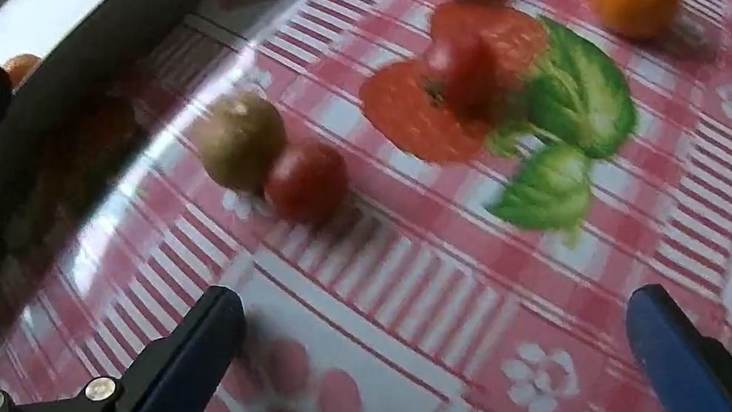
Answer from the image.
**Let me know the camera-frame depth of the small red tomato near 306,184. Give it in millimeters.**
The camera is 112 mm from the small red tomato near 306,184.

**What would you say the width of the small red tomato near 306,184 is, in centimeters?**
Just about 2.0 cm.

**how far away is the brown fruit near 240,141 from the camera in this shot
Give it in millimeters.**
I'd say 111 mm.

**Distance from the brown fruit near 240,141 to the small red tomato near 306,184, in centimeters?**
About 2.1 cm.

